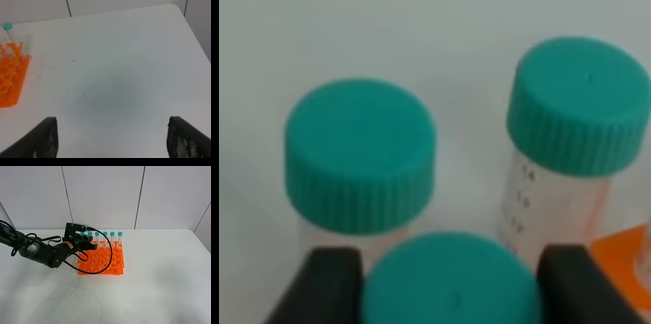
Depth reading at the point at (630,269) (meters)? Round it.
0.21 metres
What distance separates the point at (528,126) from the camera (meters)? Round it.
0.15 metres
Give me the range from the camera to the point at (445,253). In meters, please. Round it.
0.11 metres
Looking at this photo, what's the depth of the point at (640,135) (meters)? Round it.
0.15 metres
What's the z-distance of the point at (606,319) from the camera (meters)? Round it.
0.10 metres
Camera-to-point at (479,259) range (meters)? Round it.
0.11 metres
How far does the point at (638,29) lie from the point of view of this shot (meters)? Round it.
0.37 metres
